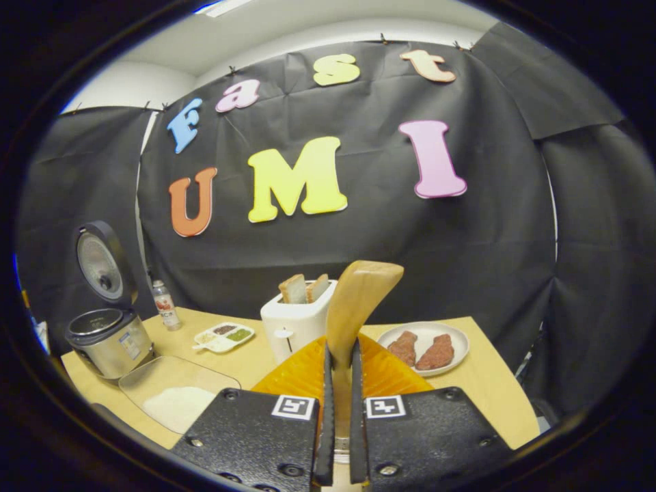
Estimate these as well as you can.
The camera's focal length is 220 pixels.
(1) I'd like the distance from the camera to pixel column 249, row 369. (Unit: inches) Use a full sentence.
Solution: Relative to the camera, pixel column 249, row 369 sits at a depth of 15.4 inches.
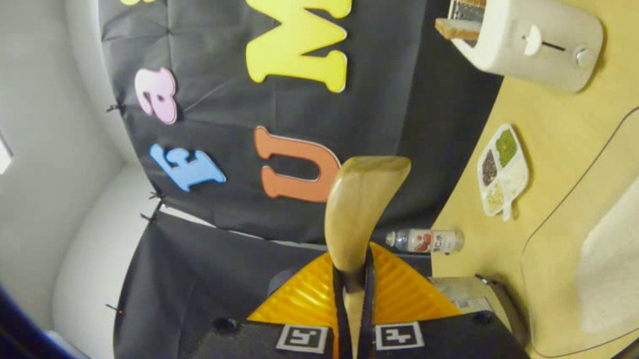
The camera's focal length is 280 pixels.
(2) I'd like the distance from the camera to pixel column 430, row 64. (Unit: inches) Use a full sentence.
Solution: Relative to the camera, pixel column 430, row 64 sits at a depth of 20.7 inches.
